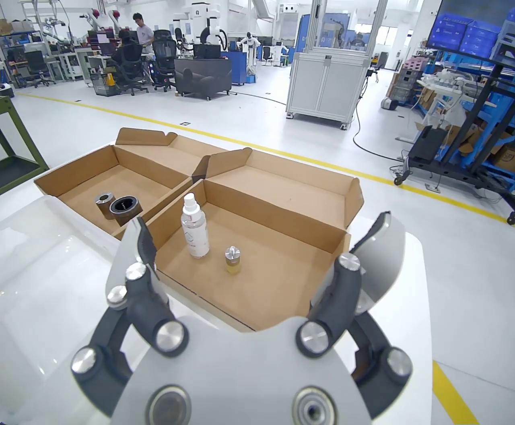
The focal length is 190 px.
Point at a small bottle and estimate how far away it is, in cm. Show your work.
Position in the image: (194, 217)
Edge pixels: (182, 227), (206, 223)
Apparent size = sqrt((206 - 182)^2 + (227 - 223)^2) = 24 px
Actual size: about 3.7 cm
Depth = focal length * actual size / apparent size = 190 * 3.7 / 24 = 29.3 cm
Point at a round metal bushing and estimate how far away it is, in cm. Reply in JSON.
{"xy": [124, 208], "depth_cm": 38.5}
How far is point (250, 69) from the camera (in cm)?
423.5
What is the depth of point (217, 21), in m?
2.892
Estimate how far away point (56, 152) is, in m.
1.846
